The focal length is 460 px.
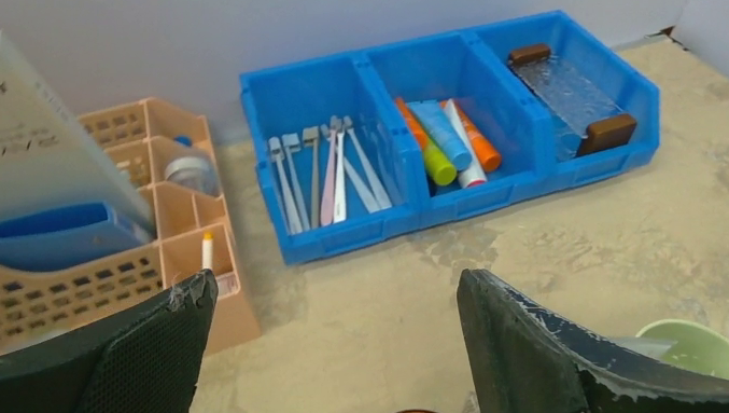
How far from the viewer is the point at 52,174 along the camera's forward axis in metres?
0.354

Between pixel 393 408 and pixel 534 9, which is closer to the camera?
pixel 393 408

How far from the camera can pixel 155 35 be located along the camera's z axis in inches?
21.25

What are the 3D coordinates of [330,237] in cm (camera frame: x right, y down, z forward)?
(-3.6, 3.2, 48.2)

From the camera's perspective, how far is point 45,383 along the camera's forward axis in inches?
2.81

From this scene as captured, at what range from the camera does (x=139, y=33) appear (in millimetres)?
533

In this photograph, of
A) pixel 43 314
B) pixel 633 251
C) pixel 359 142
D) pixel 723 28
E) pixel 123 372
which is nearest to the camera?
pixel 123 372

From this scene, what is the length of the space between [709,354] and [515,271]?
7.62 inches

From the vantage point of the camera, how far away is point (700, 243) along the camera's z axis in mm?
513

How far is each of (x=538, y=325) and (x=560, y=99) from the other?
54.9cm

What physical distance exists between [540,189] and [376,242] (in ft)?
0.653

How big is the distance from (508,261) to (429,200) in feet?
0.377

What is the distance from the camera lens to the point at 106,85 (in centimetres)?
56.4

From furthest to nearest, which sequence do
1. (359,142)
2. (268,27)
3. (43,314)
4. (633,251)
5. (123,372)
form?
1. (359,142)
2. (268,27)
3. (633,251)
4. (43,314)
5. (123,372)

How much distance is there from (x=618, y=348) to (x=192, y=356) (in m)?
0.105

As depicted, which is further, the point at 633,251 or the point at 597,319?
the point at 633,251

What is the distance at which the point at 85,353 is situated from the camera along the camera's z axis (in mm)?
82

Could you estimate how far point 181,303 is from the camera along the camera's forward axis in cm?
12.1

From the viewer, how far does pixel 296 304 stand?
1.603 ft

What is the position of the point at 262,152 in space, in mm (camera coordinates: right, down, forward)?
(-106, -56, 479)

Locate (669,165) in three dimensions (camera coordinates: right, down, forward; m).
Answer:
(0.397, -0.053, 0.591)

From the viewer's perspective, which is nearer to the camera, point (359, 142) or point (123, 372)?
point (123, 372)

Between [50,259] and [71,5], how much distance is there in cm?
27.6
